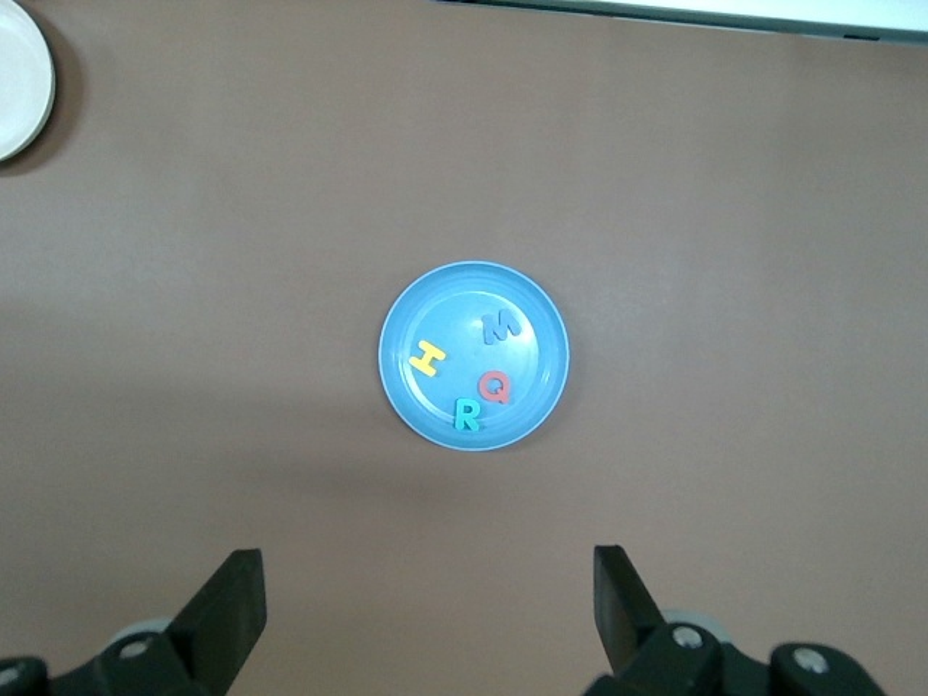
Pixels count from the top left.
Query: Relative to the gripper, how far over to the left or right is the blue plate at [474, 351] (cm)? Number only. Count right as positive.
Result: 2
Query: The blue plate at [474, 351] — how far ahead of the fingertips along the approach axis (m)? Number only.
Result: 0.44
